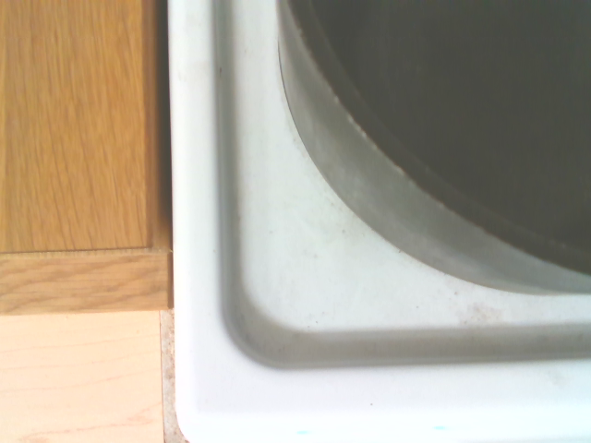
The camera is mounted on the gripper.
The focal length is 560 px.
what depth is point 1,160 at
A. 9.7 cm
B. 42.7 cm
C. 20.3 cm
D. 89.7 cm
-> C
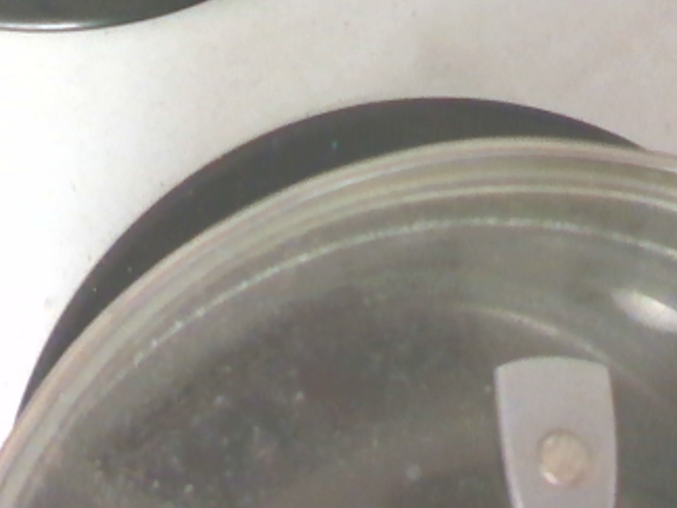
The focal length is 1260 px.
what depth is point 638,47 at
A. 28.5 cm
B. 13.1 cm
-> A
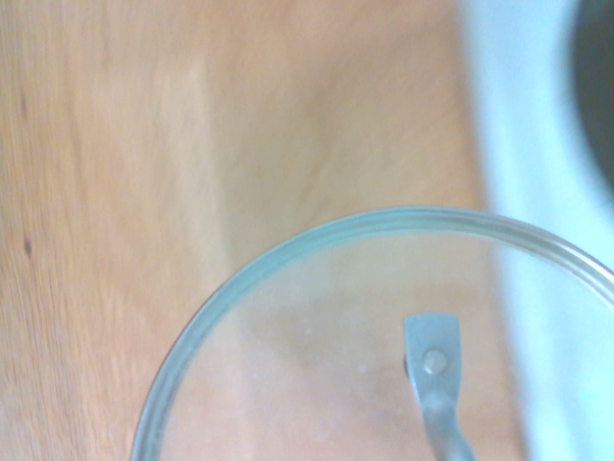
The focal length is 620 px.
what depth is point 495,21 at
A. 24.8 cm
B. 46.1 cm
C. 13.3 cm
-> A
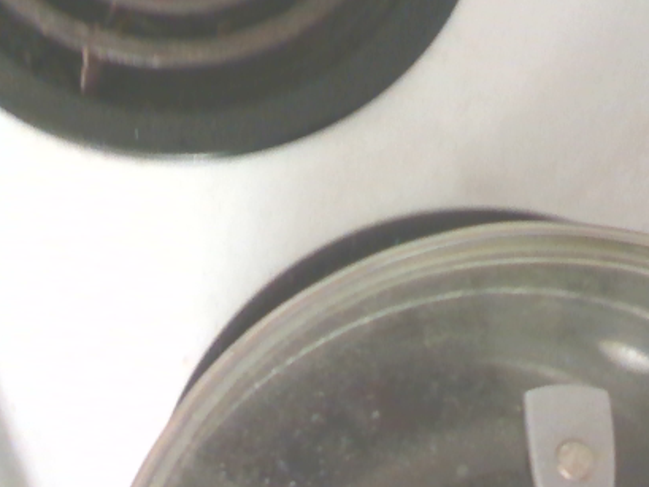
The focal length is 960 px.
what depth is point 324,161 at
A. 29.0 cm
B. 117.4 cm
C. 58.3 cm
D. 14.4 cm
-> A
